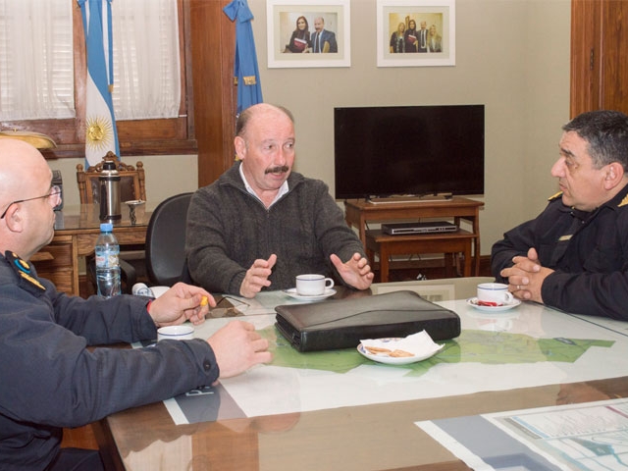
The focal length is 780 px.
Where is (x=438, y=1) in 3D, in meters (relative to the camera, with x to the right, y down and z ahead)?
(0.96, -1.81, 6.05)

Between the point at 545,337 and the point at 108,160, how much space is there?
4.06 m

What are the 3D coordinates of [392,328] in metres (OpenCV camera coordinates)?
(0.17, 0.20, 1.71)

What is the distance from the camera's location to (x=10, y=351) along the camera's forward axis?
4.14 feet

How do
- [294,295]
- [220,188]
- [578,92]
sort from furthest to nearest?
[578,92] > [220,188] > [294,295]

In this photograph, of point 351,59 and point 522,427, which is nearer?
point 522,427

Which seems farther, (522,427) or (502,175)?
(502,175)

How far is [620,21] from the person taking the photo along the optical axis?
5.02m

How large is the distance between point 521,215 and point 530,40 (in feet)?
4.61

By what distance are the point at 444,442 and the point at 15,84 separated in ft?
18.4

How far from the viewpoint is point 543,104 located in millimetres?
6085

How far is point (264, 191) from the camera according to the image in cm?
291

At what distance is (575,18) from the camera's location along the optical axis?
5.41 meters

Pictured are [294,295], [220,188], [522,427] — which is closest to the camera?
[522,427]

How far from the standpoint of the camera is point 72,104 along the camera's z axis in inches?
242

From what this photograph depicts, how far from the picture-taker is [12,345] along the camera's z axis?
1.26 metres

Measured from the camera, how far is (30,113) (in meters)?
6.07

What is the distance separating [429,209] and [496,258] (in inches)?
126

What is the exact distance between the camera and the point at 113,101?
6211 millimetres

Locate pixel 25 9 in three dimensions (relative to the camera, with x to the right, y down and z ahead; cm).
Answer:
(-221, -173, 594)

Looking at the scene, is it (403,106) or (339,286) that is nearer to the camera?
(339,286)

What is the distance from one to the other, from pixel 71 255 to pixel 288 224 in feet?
4.81

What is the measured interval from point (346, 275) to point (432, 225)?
3433 mm
